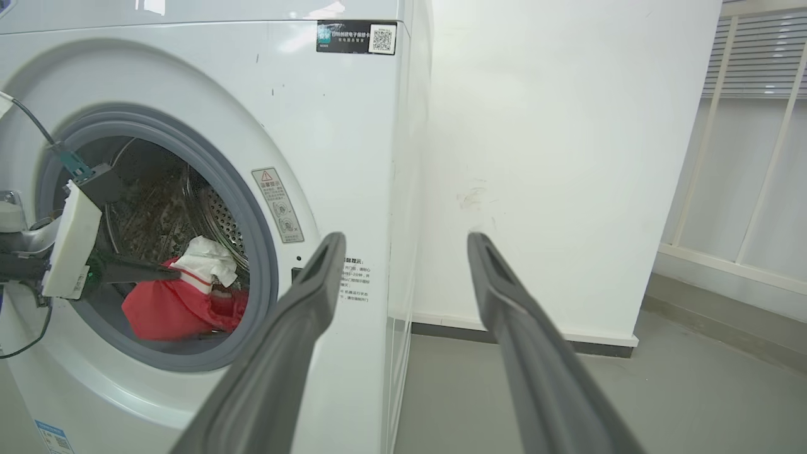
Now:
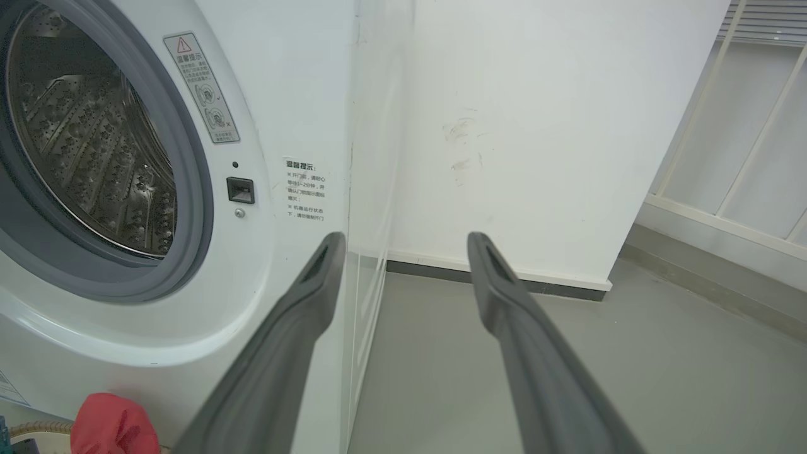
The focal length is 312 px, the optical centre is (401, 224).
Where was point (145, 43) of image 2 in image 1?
[238, 174]
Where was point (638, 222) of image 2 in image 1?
[658, 272]
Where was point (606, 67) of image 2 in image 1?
[600, 139]
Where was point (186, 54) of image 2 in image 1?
[268, 182]
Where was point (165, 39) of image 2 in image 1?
[253, 172]
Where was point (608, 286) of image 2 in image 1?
[634, 342]
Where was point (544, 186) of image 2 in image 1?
[557, 246]
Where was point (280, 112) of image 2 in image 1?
[338, 223]
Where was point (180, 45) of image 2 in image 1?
[264, 176]
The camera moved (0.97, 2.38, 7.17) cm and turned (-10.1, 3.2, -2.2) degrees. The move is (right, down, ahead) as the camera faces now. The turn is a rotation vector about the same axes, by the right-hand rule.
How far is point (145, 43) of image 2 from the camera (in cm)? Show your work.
In image 1: (238, 174)
Lens distortion: too large to triangulate
Depth ~ 22.6 cm
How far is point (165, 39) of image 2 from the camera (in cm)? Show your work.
In image 1: (253, 172)
Lens distortion: too large to triangulate
Depth ~ 22.2 cm
